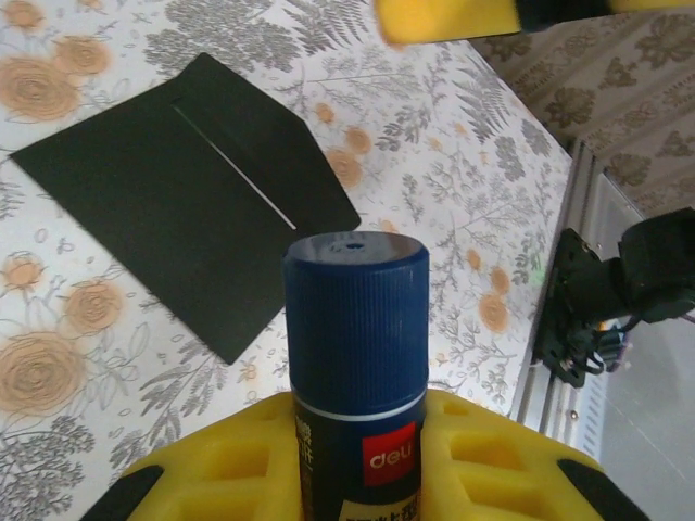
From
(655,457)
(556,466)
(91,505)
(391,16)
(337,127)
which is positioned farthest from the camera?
(655,457)

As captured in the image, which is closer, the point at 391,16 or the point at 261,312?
the point at 391,16

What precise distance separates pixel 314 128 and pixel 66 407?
27.2 centimetres

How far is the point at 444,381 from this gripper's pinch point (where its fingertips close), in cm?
27.7

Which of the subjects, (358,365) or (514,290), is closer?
(358,365)

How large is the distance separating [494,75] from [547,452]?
0.618 m

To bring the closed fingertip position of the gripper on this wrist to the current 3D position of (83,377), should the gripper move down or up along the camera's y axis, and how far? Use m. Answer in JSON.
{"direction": "down", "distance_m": 0.027}

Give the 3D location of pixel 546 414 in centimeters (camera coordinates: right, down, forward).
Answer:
(18.9, 14.8, 40.5)

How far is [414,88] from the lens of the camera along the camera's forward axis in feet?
1.548

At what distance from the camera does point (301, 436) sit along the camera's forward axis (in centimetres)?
7.4

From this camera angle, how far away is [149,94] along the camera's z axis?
0.971ft

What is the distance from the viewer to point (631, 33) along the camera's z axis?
1.767 feet

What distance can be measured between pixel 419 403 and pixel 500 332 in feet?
1.194

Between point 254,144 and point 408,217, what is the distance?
0.154m

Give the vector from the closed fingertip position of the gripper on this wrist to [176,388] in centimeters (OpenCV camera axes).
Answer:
(-10.3, 3.9, 15.1)

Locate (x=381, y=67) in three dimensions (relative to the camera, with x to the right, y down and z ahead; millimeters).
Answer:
(33, -209, 454)

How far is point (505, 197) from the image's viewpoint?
1.626ft

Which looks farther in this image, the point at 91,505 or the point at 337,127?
the point at 337,127

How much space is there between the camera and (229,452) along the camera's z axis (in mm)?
72

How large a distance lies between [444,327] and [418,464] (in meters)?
0.307

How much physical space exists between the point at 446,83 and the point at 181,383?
44.8cm

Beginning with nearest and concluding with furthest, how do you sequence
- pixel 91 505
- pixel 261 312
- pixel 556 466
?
pixel 556 466, pixel 91 505, pixel 261 312

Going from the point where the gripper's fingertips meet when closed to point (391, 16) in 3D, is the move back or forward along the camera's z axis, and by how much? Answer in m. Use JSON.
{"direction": "forward", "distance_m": 0.048}

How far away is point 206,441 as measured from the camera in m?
0.072

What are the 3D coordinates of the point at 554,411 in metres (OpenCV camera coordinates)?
(0.199, 0.148, 0.412)

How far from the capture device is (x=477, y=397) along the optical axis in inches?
14.34

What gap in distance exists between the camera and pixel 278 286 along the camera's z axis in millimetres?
299
